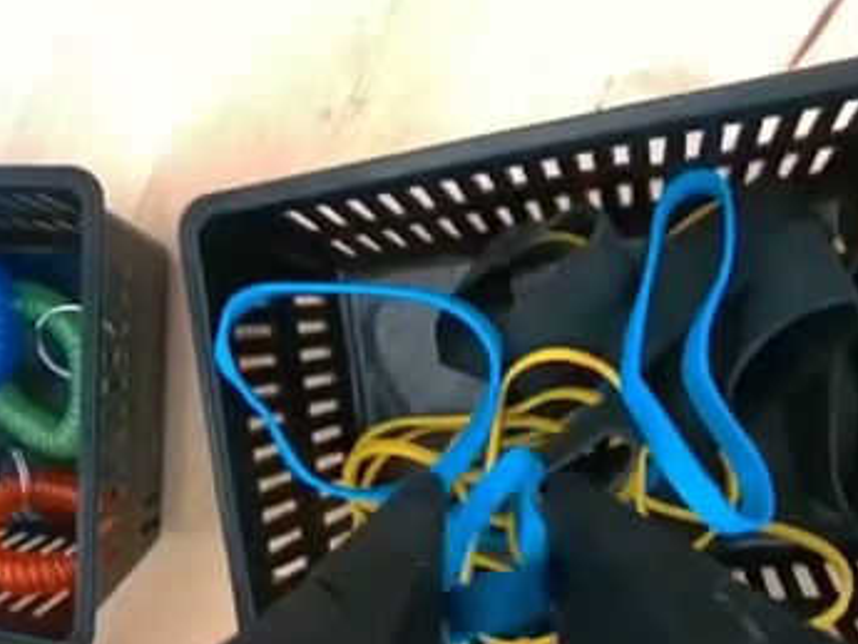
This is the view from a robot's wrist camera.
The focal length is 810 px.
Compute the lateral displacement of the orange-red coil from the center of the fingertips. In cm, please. 11.5 centimeters to the left
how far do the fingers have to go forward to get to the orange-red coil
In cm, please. 7.6 centimeters
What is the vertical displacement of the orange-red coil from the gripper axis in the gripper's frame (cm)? 6.1 centimeters down
